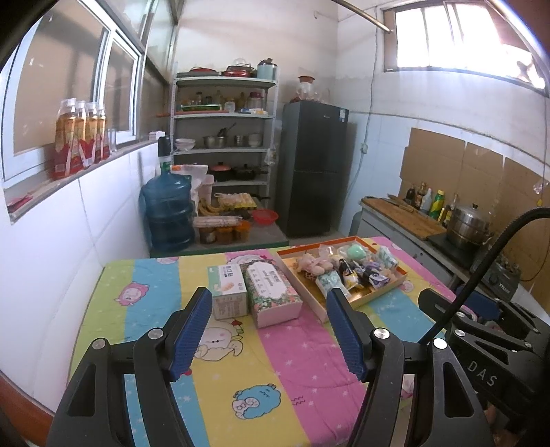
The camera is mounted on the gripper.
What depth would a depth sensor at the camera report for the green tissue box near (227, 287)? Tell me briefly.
Maybe 36.8 centimetres.
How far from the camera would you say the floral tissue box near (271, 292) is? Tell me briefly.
I'd estimate 37.5 centimetres.
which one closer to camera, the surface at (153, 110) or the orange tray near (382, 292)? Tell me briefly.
It's the orange tray near (382, 292).
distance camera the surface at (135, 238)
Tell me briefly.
Roughly 80.1 centimetres.
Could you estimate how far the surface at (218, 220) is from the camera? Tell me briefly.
I'd say 115.1 centimetres.
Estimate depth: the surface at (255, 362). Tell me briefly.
The camera is 30.3 centimetres from the surface at (255, 362).
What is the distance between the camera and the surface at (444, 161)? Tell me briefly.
It's about 111.1 centimetres away.
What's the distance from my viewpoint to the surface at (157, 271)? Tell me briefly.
Somewhere near 48.0 centimetres.
